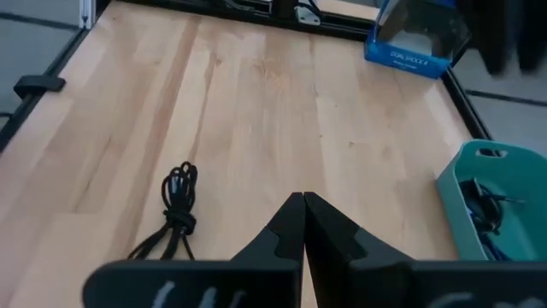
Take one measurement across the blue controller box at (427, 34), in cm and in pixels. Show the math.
Actual size: about 17.3 cm
Edges: (376, 20), (463, 45)
Size in the image = sqrt((463 - 376)^2 + (45 - 20)^2) = 91 px
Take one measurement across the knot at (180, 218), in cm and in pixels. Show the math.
Actual size: about 3.5 cm
Edges: (171, 209), (193, 231)
Size in the image = sqrt((193 - 171)^2 + (231 - 209)^2) = 31 px
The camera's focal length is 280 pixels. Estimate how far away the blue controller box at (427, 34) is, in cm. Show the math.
Distance from the camera = focal length * actual size / size in the image = 280 * 17.3 / 91 = 53.2 cm
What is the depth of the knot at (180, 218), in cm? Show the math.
Distance from the camera = focal length * actual size / size in the image = 280 * 3.5 / 31 = 31.6 cm
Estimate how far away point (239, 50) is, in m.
0.54
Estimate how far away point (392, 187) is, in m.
0.41
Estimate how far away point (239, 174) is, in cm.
37.8
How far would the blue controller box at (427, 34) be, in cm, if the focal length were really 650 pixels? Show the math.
Distance from the camera = focal length * actual size / size in the image = 650 * 17.3 / 91 = 123.6 cm
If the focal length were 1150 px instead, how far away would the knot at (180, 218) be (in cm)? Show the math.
Distance from the camera = focal length * actual size / size in the image = 1150 * 3.5 / 31 = 129.8 cm
